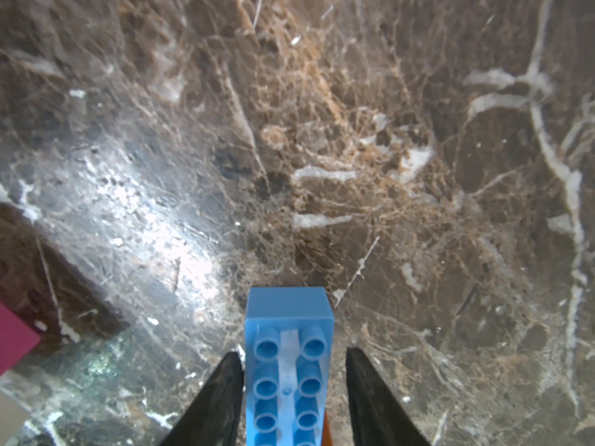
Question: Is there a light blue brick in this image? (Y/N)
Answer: Y

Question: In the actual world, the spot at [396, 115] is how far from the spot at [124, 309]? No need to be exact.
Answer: 126 mm

